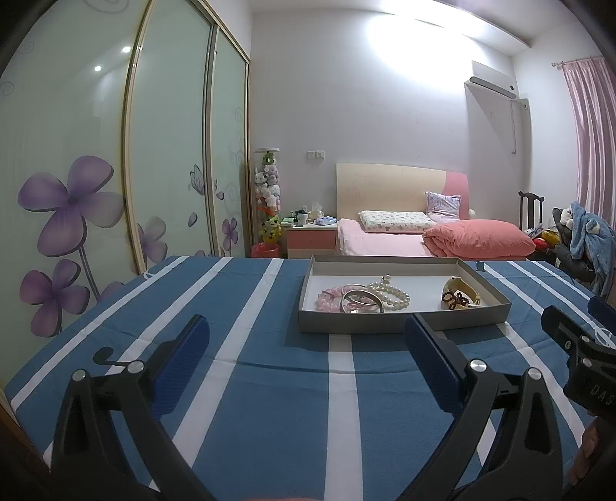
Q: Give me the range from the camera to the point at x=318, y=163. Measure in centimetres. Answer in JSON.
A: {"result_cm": 222.1}
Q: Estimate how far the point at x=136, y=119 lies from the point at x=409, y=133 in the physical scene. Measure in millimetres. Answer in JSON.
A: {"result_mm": 2318}
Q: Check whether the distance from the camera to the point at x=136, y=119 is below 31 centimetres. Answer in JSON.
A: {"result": false}
